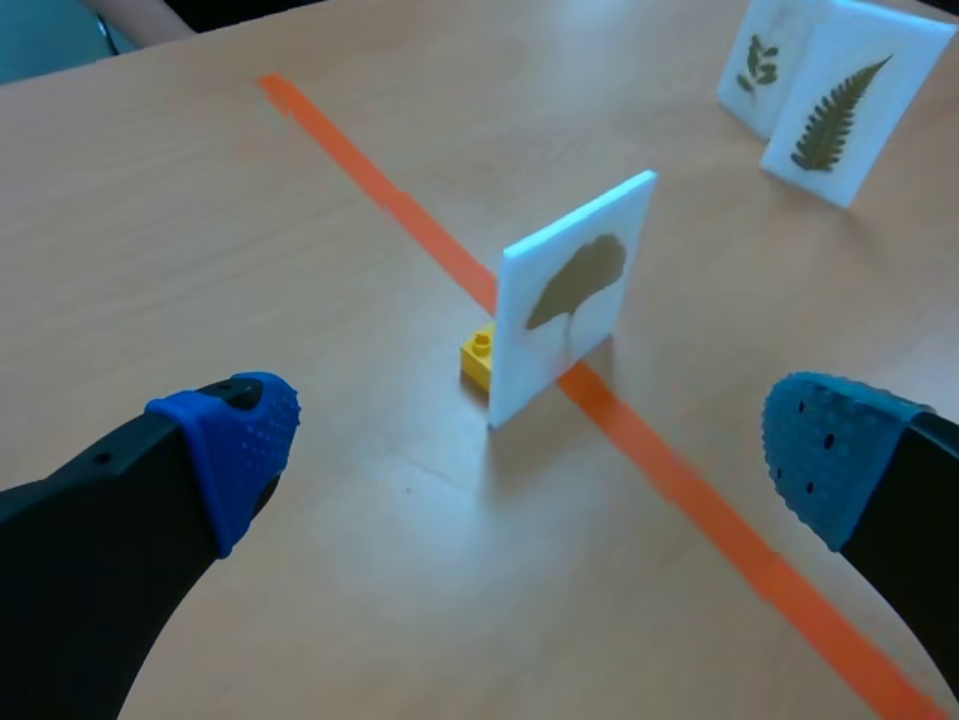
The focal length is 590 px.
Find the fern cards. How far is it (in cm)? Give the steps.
Position in the image: (836, 113)
Edges: (804, 64), (897, 121)
Apparent span = √((897 - 804)² + (121 - 64)²) = 109 px
True span ≈ 6.3 cm
Depth = focal length × true span / apparent span = 590 × 6.3 / 109 = 34.1 cm
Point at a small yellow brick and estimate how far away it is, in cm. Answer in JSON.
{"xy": [480, 360], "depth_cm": 27.4}
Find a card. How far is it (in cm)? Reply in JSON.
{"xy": [577, 297], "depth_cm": 25.4}
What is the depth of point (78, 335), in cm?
30.1
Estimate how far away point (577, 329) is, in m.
0.275
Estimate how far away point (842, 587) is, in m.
0.238
